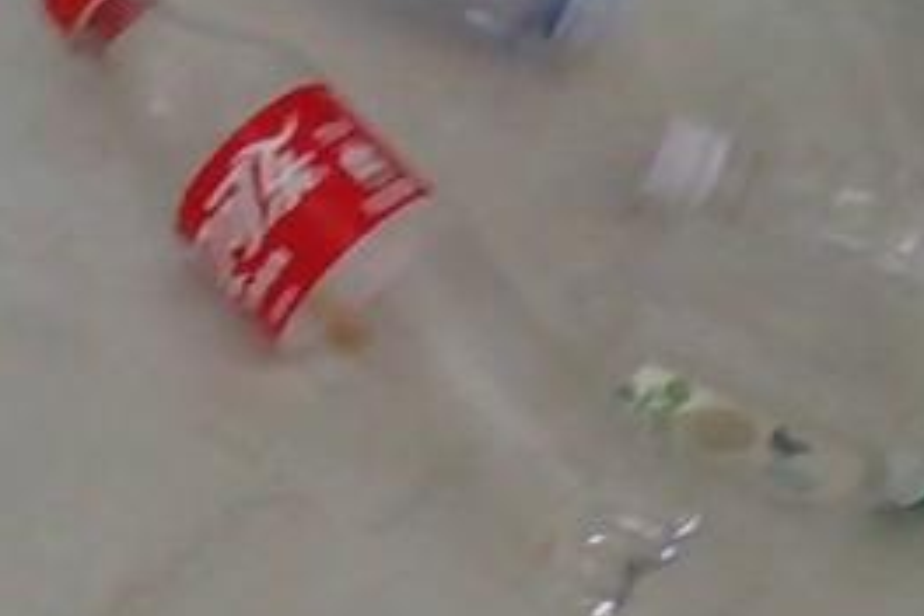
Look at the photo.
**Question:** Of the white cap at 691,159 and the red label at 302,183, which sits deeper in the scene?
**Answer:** white cap

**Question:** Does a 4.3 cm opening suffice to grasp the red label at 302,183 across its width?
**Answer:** no

